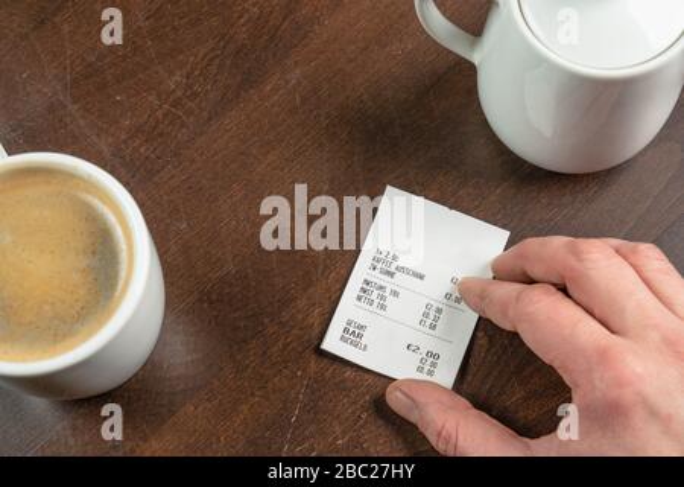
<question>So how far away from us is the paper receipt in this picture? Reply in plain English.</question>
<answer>676 mm or so.</answer>
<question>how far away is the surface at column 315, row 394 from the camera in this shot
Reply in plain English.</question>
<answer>Somewhere near 664 mm.</answer>
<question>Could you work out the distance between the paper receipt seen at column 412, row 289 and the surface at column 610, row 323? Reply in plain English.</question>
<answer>Roughly 98 mm in a straight line.</answer>
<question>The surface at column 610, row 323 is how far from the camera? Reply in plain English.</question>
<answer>619 mm, roughly.</answer>
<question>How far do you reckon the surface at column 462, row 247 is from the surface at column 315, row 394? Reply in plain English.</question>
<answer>Approximately 96 mm.</answer>
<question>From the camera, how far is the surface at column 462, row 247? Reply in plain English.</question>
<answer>I'd estimate 682 mm.</answer>
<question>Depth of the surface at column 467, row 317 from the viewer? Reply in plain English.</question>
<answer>The camera is 671 mm from the surface at column 467, row 317.</answer>
